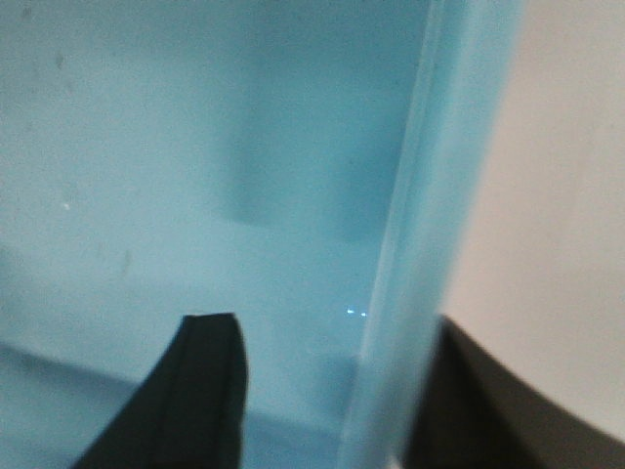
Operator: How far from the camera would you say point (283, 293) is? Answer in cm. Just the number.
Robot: 19.2
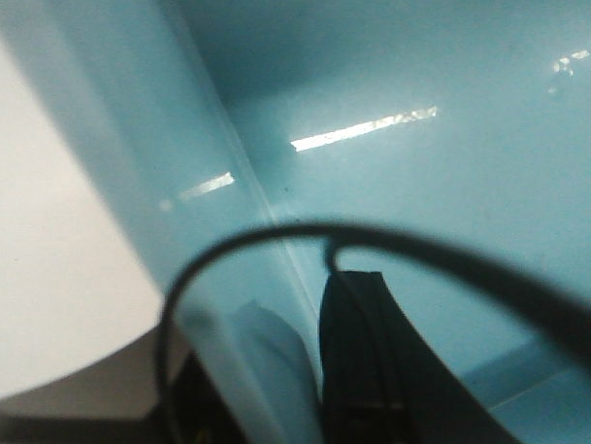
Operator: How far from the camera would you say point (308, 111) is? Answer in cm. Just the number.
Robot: 16.9
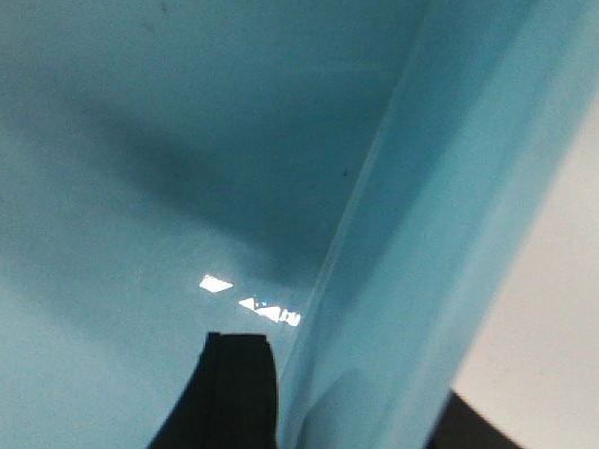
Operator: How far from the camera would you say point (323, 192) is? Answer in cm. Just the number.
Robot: 15.8
